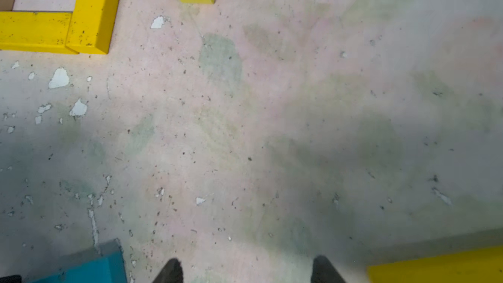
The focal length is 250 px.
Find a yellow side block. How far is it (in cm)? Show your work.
Location: (23, 31)
Endpoints: (31, 12), (31, 51)
Span in pixels = 51 − 12 = 39 px
True span ≈ 3.3 cm
Depth = focal length × true span / span in pixels = 250 × 3.3 / 39 = 21.2 cm
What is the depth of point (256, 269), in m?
0.17
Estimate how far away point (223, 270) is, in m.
0.17
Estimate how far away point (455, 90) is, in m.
0.16
